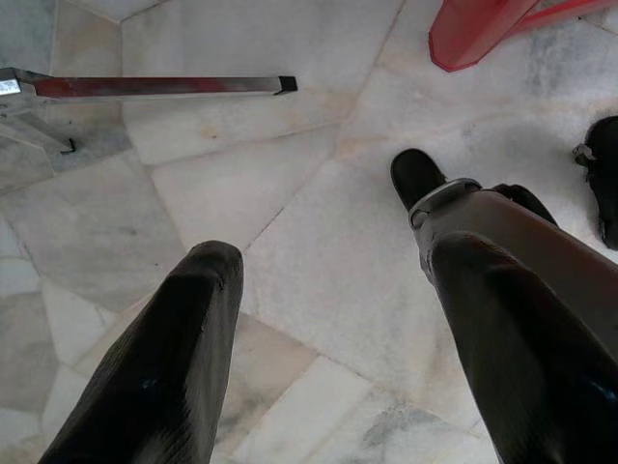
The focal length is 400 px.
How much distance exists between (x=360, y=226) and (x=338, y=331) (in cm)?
19.1

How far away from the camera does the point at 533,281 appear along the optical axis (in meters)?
0.074

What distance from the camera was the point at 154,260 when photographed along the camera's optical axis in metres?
0.709

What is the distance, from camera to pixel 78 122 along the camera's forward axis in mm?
667

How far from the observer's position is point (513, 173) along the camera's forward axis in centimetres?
61.0

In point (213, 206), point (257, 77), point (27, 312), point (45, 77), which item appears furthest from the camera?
point (27, 312)

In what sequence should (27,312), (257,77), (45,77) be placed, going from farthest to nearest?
(27,312), (257,77), (45,77)

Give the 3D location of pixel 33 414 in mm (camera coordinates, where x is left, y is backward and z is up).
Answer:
(623, -859, -411)

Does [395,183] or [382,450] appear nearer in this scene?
[395,183]

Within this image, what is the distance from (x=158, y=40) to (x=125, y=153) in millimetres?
192

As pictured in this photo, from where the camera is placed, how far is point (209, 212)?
67.3 centimetres

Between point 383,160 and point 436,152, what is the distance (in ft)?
0.270

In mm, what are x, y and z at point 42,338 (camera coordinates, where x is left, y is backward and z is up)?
(560, -796, -227)

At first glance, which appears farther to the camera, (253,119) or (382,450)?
(382,450)

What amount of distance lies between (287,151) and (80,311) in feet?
1.702

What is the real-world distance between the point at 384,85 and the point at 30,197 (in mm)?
659

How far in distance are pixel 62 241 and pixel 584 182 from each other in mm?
899

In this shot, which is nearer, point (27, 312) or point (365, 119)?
point (365, 119)

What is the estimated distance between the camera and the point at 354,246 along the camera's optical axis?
2.151ft

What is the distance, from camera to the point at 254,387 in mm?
742

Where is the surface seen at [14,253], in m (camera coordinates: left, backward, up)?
(0.583, -0.752, -0.050)

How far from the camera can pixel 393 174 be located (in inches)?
24.52

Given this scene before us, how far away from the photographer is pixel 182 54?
0.622 metres
